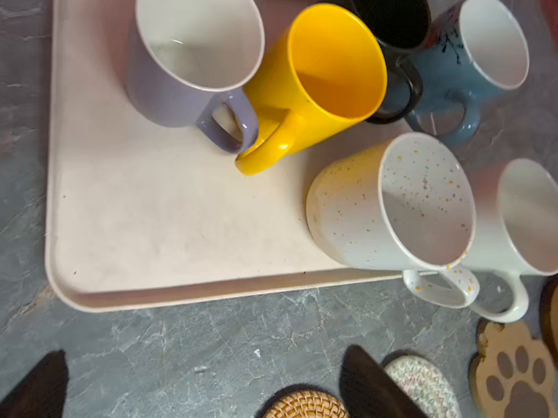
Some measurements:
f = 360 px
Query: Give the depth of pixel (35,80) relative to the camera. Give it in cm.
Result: 23.0
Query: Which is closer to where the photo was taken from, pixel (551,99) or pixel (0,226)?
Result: pixel (0,226)
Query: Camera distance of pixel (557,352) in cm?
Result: 47.0
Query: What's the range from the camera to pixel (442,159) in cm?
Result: 29.7
